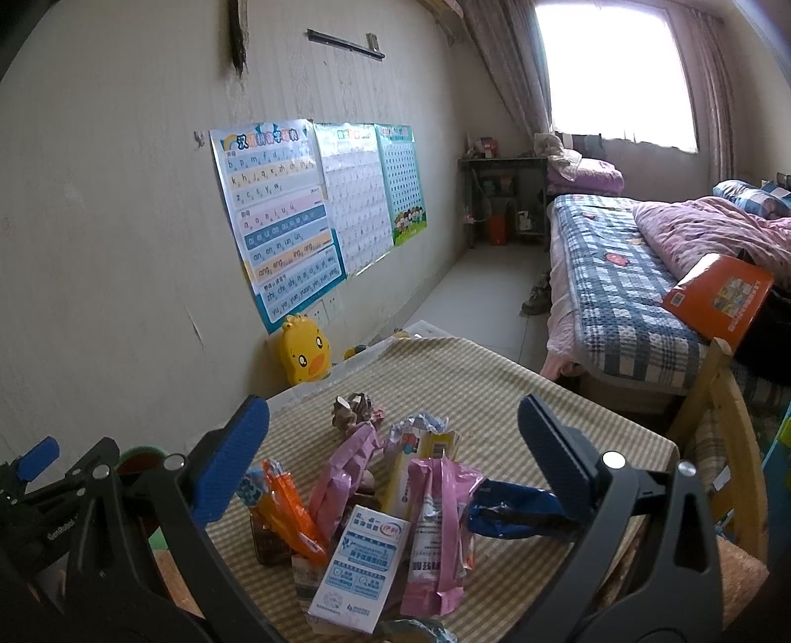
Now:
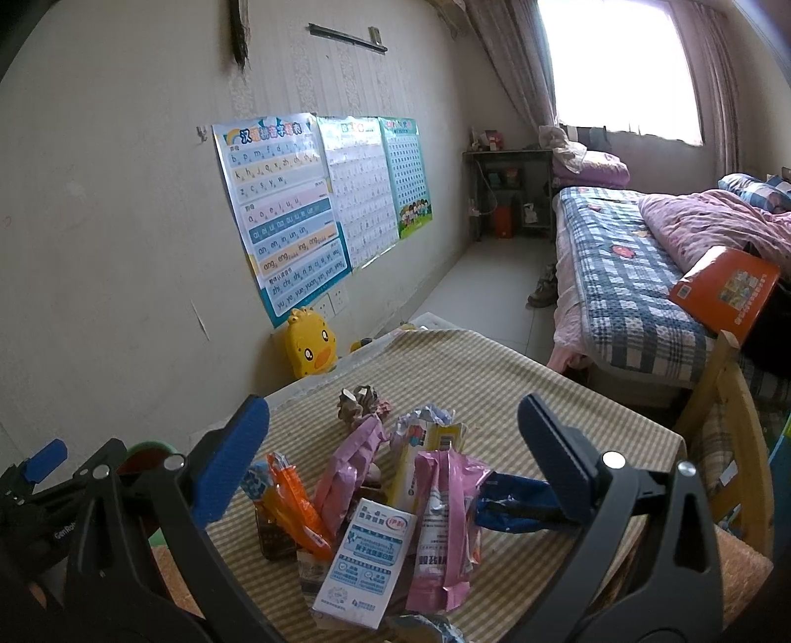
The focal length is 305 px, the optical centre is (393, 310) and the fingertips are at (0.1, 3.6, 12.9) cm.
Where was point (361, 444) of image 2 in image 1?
[355, 451]
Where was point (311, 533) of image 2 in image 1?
[306, 539]
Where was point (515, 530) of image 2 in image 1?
[508, 537]
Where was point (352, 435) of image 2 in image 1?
[346, 442]
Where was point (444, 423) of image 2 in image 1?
[438, 430]
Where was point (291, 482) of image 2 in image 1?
[286, 488]
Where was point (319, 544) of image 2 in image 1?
[314, 550]
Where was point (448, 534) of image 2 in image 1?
[442, 540]
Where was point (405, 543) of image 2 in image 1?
[399, 549]
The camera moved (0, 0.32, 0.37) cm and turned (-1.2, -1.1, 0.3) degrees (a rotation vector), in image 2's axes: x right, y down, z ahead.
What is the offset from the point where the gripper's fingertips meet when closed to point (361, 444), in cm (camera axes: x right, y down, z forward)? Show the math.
Same point in image 1: (355, 451)
Lens distortion: small
Corrected for the turn = (355, 451) rotated by (1.2, 1.1, -0.3) degrees = (362, 443)
Parallax in x = 362 - 361 = 1 px, too small to triangulate
Depth: about 27.9 cm
Right of the camera: about -3.2 cm
Down from the camera: about 13.2 cm
From the fingertips = (right, down, depth) - fingertips = (-3.2, 13.2, 27.9) - (0.1, 3.6, 12.9) = (-3.3, 9.6, 15.0) cm
Between the fingers? no
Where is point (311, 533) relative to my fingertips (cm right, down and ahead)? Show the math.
Same point in image 1: (306, 539)
Lens distortion: too large to triangulate
Depth: about 21.4 cm
Right of the camera: about -7.4 cm
Down from the camera: about 20.2 cm
From the fingertips = (right, down, depth) - fingertips = (-7.4, 20.2, 21.4) - (0.1, 3.6, 12.9) = (-7.5, 16.6, 8.5) cm
Between the fingers? no
